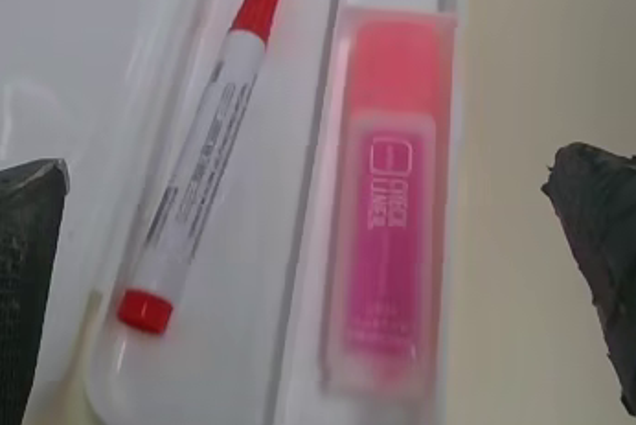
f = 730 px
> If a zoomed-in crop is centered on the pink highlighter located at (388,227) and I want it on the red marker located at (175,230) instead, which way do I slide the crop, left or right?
left
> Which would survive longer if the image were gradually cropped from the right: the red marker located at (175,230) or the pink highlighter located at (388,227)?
the red marker
